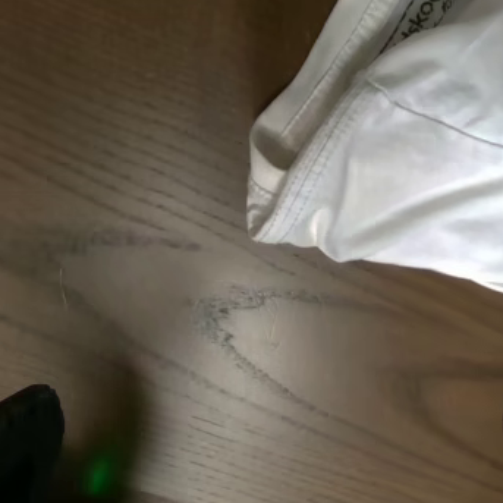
Using the camera on the wrist, should the hand be nudged up or down to point right at the creased T-shirt near (x=502, y=137)?
Answer:
up
Along the approach axis, how far is the creased T-shirt near (x=502, y=137) ahead of the jaws? Measure in inches.
Answer:
roughly 5.0 inches
If you want to line up with the creased T-shirt near (x=502, y=137), is it a left or a right move?
Answer:
right
